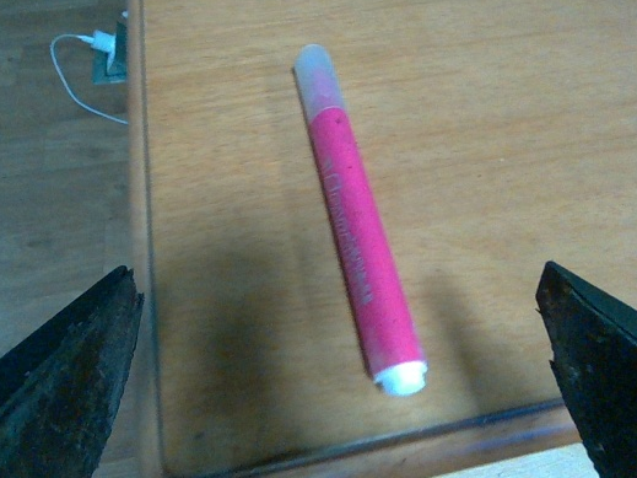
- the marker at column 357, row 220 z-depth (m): 0.154
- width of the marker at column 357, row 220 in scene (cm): 1.6
